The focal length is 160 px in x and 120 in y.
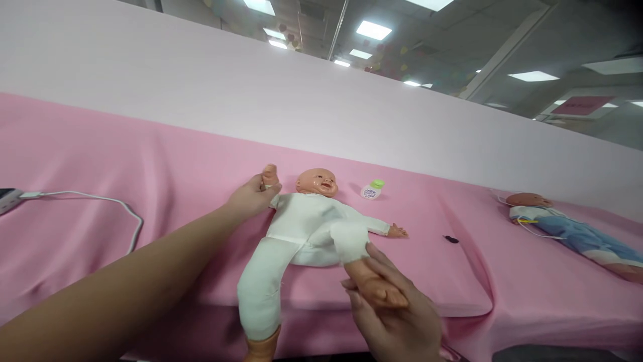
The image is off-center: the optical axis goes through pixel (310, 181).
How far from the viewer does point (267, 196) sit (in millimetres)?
318

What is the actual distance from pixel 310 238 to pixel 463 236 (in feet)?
1.660

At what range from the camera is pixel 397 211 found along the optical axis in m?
0.548

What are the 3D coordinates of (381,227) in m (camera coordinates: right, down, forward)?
(0.174, 0.152, 0.395)

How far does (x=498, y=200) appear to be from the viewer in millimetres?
949

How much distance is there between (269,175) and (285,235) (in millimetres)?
161

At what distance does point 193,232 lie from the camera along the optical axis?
242 mm

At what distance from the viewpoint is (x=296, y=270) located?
0.282m

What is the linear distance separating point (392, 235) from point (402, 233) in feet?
0.109

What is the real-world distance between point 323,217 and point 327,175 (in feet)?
0.516

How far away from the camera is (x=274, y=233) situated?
0.299 metres

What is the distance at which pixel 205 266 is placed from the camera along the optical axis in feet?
0.802

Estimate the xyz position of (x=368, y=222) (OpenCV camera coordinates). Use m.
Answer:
(0.141, 0.137, 0.392)

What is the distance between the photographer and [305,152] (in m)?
0.697

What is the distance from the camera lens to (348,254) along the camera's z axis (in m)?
0.208

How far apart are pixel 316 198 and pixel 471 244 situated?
0.477m

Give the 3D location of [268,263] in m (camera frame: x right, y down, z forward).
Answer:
(-0.063, 0.164, 0.239)
